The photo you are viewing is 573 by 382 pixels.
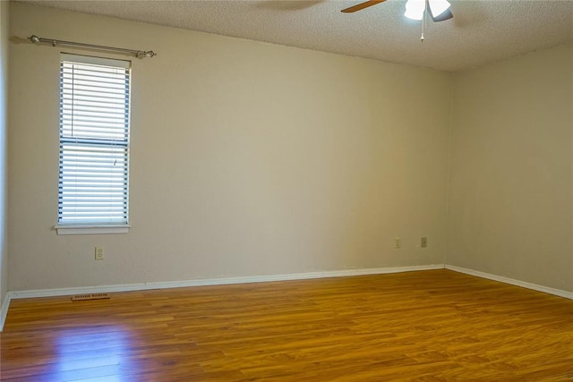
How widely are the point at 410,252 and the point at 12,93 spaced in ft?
14.5

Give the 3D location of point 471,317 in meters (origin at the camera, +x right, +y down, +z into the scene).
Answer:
(1.46, 0.99, 3.74)

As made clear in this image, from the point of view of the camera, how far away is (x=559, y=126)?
15.3 ft

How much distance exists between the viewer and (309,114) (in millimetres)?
5078

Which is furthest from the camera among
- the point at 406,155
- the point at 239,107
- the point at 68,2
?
the point at 406,155

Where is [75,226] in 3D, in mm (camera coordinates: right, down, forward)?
(-1821, 309, 4098)

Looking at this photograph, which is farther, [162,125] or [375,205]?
[375,205]

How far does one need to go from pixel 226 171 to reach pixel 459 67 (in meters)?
3.09

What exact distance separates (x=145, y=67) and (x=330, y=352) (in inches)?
118

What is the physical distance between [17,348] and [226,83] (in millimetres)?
2900

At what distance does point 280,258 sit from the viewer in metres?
4.97

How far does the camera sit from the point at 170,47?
442cm

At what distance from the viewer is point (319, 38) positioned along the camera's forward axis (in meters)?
4.62

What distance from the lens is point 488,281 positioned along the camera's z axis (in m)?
5.20

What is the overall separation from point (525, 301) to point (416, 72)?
9.39 feet

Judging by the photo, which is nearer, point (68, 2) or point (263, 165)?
point (68, 2)

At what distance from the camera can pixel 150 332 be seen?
313 centimetres

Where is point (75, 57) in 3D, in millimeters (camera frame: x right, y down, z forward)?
(-1814, -1147, 4082)

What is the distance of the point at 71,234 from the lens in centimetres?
410

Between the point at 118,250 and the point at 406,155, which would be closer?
the point at 118,250

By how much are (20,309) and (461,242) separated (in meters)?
4.66

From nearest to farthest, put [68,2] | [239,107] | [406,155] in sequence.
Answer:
[68,2]
[239,107]
[406,155]

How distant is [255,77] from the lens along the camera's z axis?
4797mm
